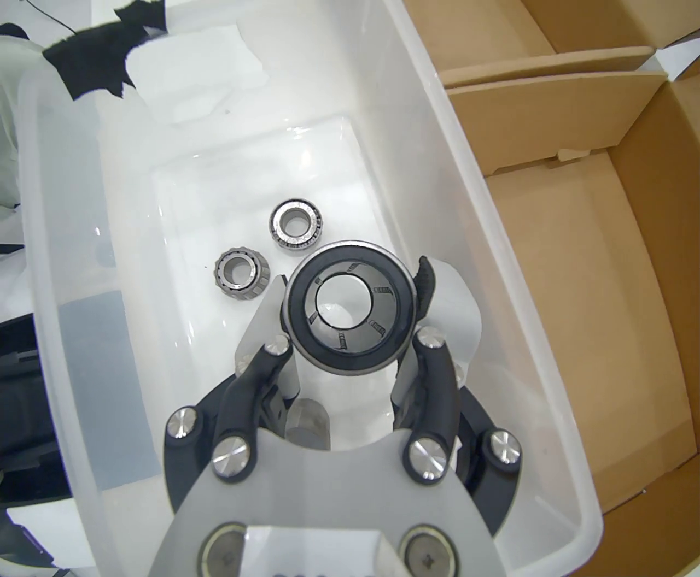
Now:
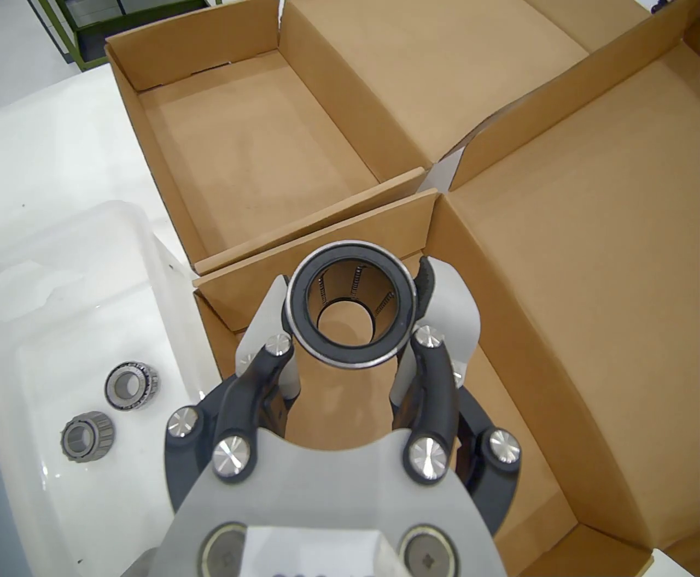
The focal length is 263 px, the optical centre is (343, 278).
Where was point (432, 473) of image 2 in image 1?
on the gripper
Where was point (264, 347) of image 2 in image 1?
on the gripper
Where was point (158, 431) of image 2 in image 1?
hidden
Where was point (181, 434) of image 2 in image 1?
on the gripper
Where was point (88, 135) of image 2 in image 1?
out of view
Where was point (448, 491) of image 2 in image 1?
on the gripper
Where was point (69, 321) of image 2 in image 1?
[216, 152]
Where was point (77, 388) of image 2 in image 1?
[227, 224]
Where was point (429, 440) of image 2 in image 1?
on the gripper
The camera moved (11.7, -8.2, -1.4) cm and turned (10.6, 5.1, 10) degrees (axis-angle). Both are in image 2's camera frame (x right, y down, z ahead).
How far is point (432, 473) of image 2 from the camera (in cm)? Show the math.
Same point in image 1: it moves with the camera, so can't triangulate
Depth by eye ~ 5.3 cm
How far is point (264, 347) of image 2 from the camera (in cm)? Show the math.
Same point in image 1: it moves with the camera, so can't triangulate
Depth by eye ~ 8.7 cm
